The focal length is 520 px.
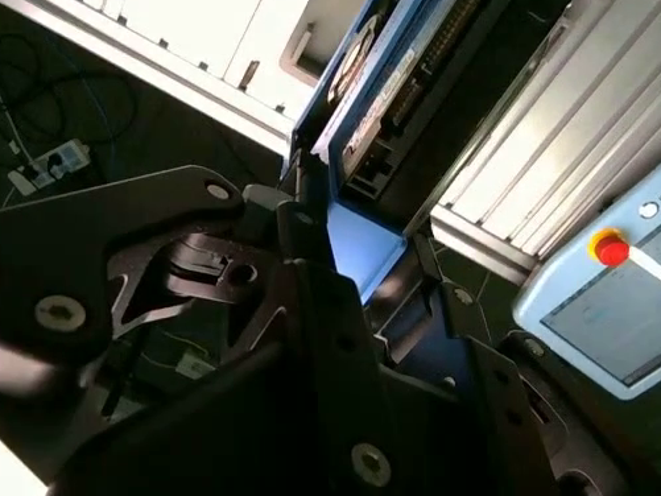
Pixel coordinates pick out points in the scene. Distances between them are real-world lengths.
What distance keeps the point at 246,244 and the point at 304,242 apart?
0.01m

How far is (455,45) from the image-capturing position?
0.407ft

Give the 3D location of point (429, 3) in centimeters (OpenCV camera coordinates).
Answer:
(2.5, -6.3, 13.3)

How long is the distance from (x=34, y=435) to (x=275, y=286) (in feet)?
0.16

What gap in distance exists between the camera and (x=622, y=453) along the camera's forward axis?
0.10 m

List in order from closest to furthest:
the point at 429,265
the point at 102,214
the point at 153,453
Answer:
the point at 153,453
the point at 102,214
the point at 429,265

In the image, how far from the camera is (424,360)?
116 millimetres

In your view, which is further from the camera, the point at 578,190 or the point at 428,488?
the point at 578,190

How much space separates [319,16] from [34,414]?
441 mm

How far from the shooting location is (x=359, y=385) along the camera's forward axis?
0.08m

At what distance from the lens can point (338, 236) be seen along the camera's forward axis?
0.13 meters

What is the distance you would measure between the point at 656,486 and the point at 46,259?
0.11m

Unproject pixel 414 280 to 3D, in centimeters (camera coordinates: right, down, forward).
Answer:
(2.1, 0.8, 13.1)

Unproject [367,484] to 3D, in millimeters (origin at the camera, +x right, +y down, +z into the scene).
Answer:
(4, 28, 63)

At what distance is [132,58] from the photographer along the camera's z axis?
1.531 ft

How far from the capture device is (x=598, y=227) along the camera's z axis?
1.692 ft

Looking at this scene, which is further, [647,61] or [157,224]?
[647,61]

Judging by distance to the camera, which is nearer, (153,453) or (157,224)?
(153,453)

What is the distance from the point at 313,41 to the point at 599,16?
0.819 feet

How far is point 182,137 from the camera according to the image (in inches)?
52.80

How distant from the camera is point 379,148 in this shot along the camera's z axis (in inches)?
5.22

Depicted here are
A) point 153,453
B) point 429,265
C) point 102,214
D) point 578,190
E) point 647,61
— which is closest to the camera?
point 153,453

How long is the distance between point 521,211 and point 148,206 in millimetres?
511
